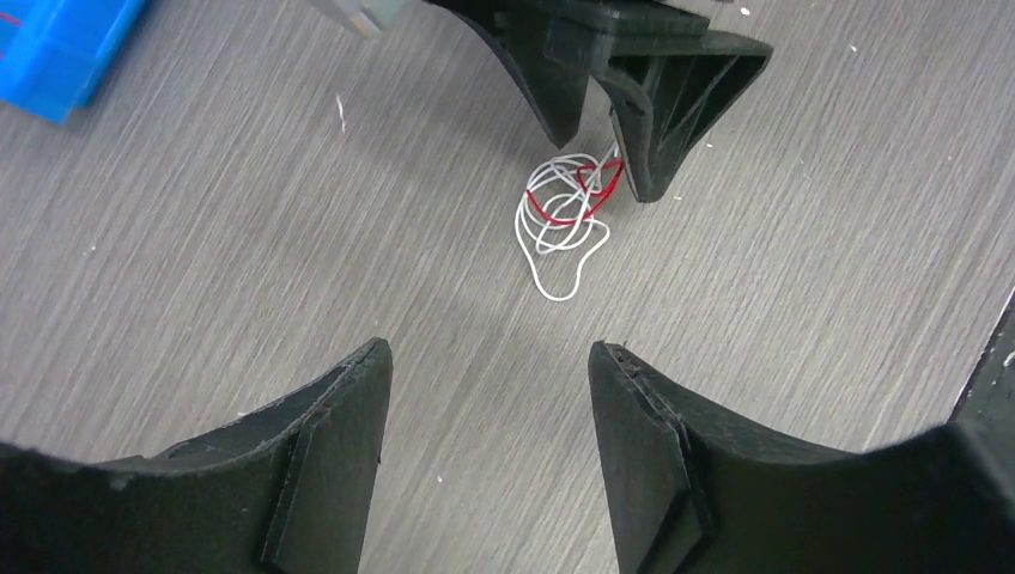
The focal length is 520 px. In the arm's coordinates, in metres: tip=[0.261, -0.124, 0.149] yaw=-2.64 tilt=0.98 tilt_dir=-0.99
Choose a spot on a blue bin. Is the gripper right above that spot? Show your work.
Blue bin: pixel (61, 35)
Spot straight below the gripper: (530, 347)
Gap right in the picture ~ -0.250 m
Gap up in the picture ~ 0.168 m
Picture right, in the arm's axes = (cos(yaw), sin(yaw)) = (cos(-2.64), sin(-2.64)) = (-0.877, -0.481)
Picture up, in the arm's axes = (-sin(yaw), cos(yaw)) = (0.481, -0.877)
Move = gap right * picture right + gap up * picture up = -0.250 * (-0.877, -0.481) + 0.168 * (0.481, -0.877) = (0.300, -0.027) m
Goal = tip + move = (0.261, -0.124) + (0.300, -0.027) = (0.561, -0.151) m
Length of the move = sqrt(0.300**2 + (-0.027)**2) = 0.301 m
Lined up (within 0.02 m)? 0.301 >= 0.02, so no
